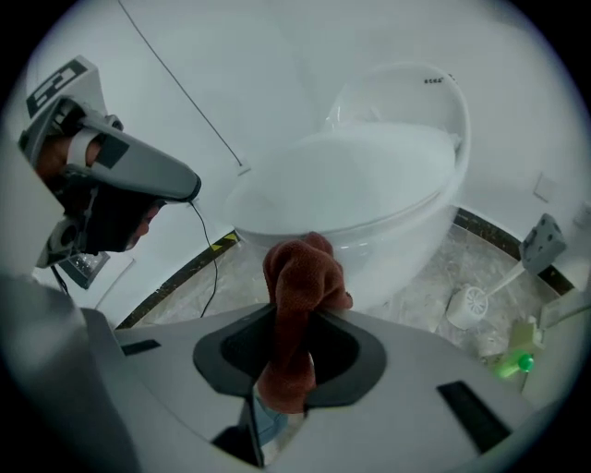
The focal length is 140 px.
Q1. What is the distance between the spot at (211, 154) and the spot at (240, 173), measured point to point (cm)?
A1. about 19.1 centimeters

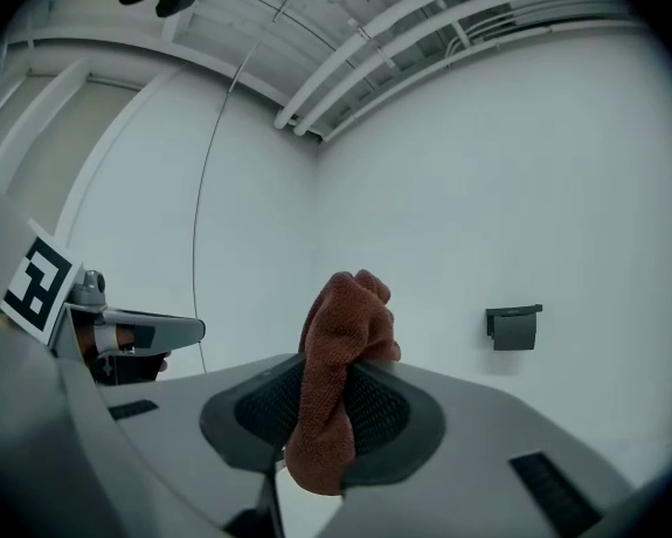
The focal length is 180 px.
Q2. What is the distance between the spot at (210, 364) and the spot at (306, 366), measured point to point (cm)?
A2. about 104.0 centimeters

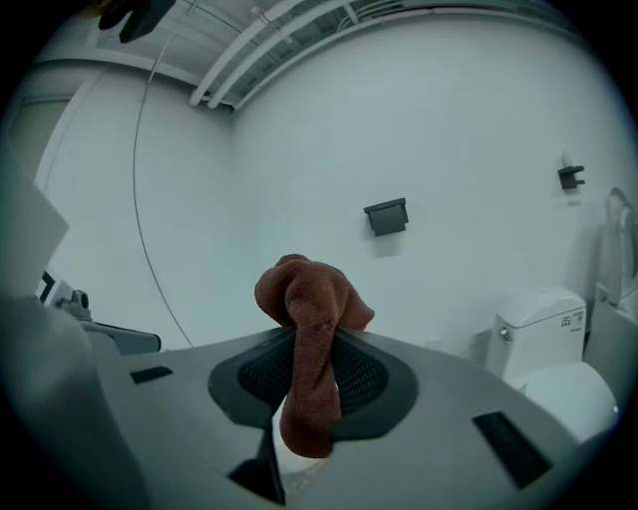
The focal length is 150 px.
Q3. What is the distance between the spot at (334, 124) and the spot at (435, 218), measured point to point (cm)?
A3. about 78.2 centimeters

